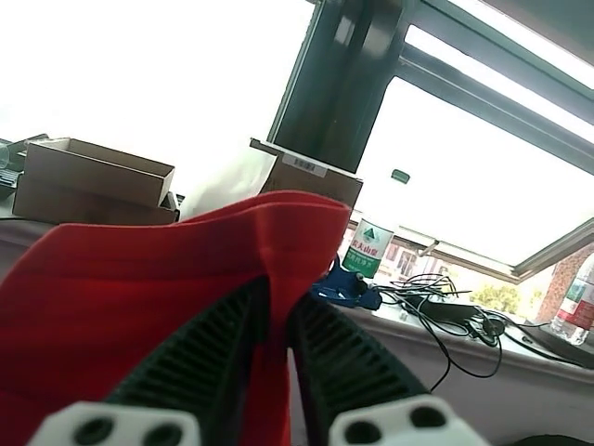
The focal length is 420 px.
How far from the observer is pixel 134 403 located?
0.263ft

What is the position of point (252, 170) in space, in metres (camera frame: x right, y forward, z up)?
(-0.075, 0.574, 0.073)

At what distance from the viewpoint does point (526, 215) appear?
1.142 m

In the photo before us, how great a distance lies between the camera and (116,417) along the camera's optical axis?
0.073m

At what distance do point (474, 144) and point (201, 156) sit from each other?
65.3cm

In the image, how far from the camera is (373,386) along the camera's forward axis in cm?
8.7

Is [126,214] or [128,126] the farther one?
[128,126]

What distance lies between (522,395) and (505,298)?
51.1cm

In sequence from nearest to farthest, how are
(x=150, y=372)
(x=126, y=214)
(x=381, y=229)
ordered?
(x=150, y=372) < (x=126, y=214) < (x=381, y=229)

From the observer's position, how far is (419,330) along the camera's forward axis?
687mm

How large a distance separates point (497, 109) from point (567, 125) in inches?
7.68

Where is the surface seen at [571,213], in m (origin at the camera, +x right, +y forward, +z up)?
(0.729, 1.163, 0.028)

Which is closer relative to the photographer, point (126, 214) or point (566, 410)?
point (126, 214)

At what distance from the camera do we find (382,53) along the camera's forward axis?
2.597 ft

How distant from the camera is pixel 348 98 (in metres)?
0.804

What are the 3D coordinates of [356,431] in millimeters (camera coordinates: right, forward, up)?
(9, 74, -37)

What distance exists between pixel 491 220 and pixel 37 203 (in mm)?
1030

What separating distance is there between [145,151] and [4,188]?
32.8 cm

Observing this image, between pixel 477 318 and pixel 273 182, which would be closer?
pixel 273 182

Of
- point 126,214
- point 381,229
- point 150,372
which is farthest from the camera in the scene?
point 381,229

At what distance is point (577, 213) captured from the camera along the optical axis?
1166 millimetres

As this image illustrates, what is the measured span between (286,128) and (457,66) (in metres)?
0.400

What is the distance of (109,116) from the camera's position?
31.59 inches
